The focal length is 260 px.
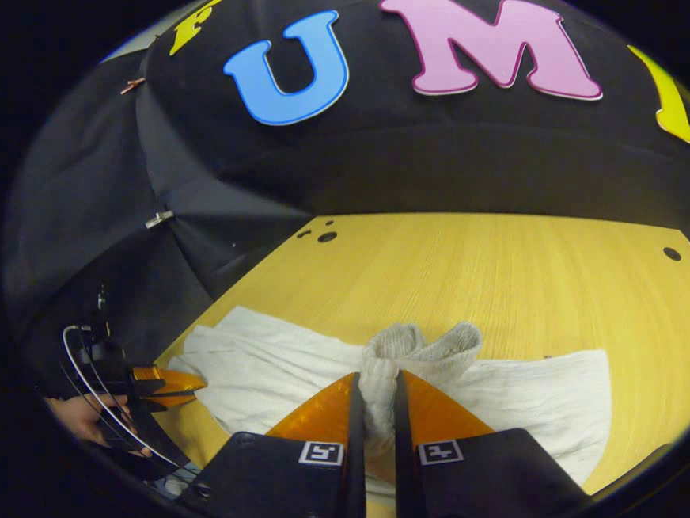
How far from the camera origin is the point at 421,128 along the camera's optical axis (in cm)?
45.1

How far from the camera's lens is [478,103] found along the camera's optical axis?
13.86 inches

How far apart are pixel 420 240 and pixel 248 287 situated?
434mm

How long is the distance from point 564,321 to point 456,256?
0.829 ft

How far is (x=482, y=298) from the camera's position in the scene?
0.340 m

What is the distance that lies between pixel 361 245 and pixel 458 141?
13.97 inches

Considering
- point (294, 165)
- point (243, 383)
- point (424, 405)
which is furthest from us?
point (294, 165)

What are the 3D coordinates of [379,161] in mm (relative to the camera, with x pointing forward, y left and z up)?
(556, -76, 263)

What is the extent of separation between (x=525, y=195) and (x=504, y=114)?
0.223 m

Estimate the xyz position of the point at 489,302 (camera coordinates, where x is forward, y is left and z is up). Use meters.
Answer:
(0.328, -0.214, -0.074)

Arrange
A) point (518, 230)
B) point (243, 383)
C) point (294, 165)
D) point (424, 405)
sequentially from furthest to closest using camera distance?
point (294, 165) > point (518, 230) > point (243, 383) > point (424, 405)

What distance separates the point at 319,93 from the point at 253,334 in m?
0.556

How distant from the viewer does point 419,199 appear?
0.600m

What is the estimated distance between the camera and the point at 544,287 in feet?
1.002

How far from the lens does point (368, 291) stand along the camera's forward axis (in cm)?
44.7

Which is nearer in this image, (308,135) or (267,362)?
(267,362)

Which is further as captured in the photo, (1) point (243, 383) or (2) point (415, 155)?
(2) point (415, 155)

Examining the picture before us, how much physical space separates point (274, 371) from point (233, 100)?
0.702 meters

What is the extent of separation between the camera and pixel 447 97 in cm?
37.1

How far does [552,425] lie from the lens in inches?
4.42

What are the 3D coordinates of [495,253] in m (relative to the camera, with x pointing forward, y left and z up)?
(0.423, -0.287, 0.015)

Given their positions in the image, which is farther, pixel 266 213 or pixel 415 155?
pixel 266 213

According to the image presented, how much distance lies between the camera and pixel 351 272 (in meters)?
0.521
